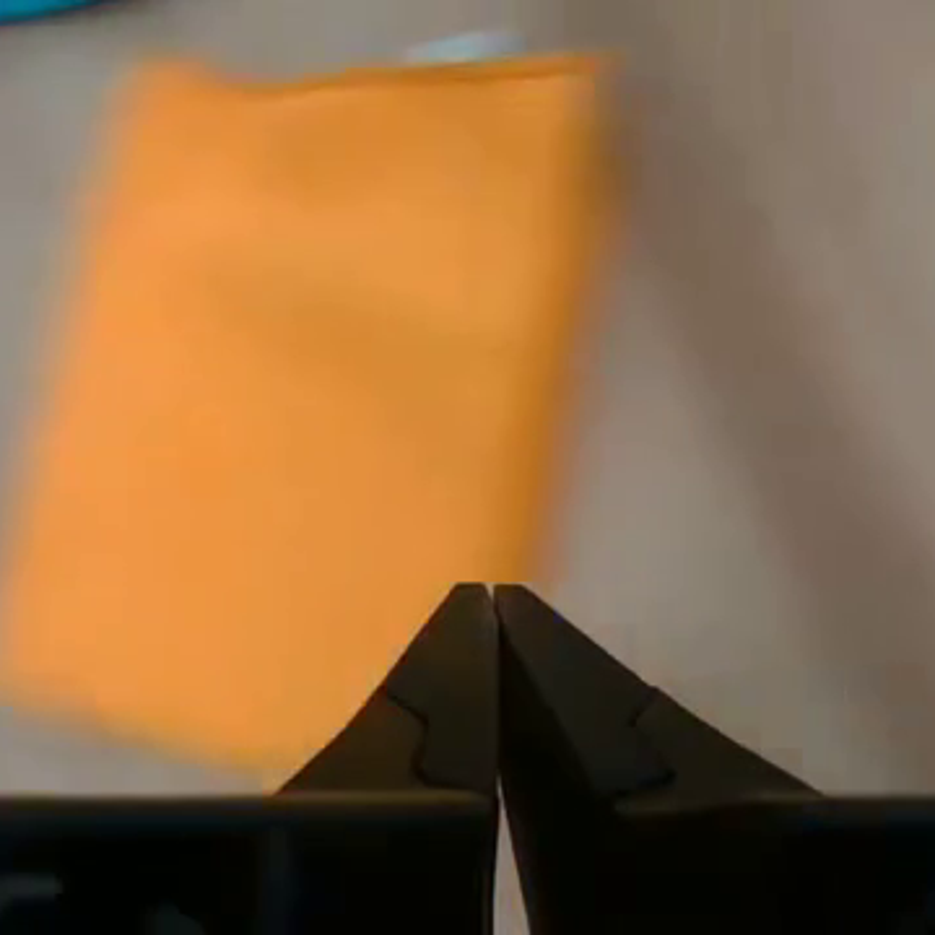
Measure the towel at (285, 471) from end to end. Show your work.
Physical size ≈ 20.0 cm
Edge pixels: (231, 762), (360, 70)
Size in pixels = √((360 − 231)² + (762 − 70)²) = 704 px
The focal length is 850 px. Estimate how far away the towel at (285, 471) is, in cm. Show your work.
Distance = focal length × physical size ÷ size in pixels = 850 × 20.0 ÷ 704 = 24.1 cm
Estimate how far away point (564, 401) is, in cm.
21.5
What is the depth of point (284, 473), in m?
0.228
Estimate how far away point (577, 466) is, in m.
0.211
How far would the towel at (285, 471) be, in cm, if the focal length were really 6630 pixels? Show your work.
Distance = focal length × physical size ÷ size in pixels = 6630 × 20.0 ÷ 704 = 188.4 cm
